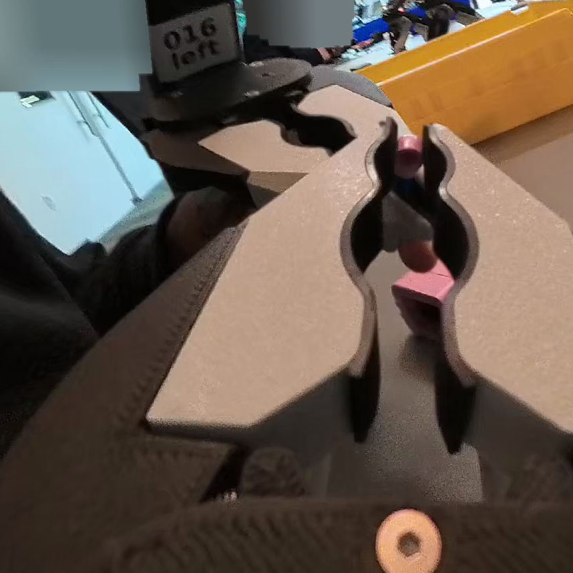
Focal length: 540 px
### What's the range from the camera to point 213,174?
A. 5 centimetres
B. 7 centimetres
C. 12 centimetres
D. 19 centimetres
D

### How far is point 213,174 located from point 412,382?
A. 16 centimetres
B. 23 centimetres
C. 10 centimetres
D. 35 centimetres
A

### Give the depth of point 412,382 relative to the camera.
A. 8 centimetres
B. 28 centimetres
C. 15 centimetres
D. 51 centimetres
B

### Taking point 126,288 as the reference, how far behind it is point 557,104 in depth?
A. 15 centimetres
B. 26 centimetres
C. 8 centimetres
A

### Tell me the distance from the viewpoint to point 103,163.
A. 321 centimetres
B. 495 centimetres
B

### Compute the depth of point 214,139 in camera coordinates.
A. 21 centimetres
B. 14 centimetres
A

### How far is point 429,145 from where the picture was taken?
A. 6 centimetres
B. 11 centimetres
C. 1 centimetre
D. 3 centimetres
B

